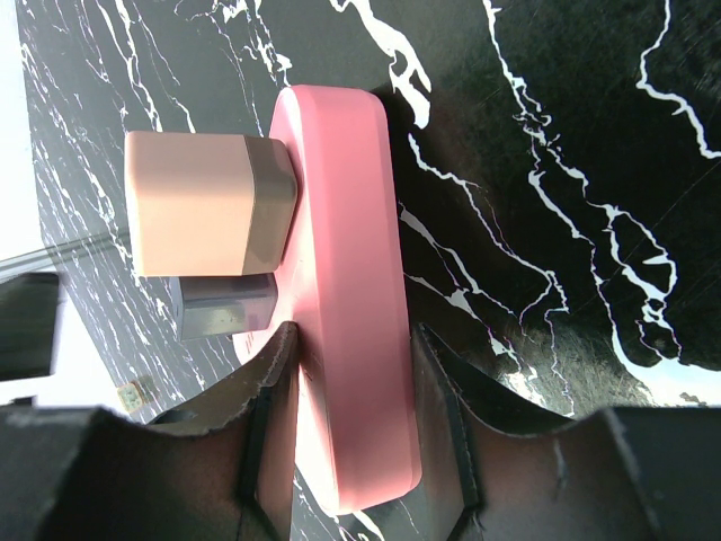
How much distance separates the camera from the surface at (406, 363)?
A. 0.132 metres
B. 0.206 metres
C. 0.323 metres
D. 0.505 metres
A
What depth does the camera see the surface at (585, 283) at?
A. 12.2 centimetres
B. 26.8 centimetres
A
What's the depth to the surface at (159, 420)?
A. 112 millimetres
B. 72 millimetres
B
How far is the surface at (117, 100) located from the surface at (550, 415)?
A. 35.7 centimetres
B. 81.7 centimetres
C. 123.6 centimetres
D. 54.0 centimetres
A
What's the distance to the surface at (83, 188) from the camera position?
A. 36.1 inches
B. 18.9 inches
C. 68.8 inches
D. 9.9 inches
B
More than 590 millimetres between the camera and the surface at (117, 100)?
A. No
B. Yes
A
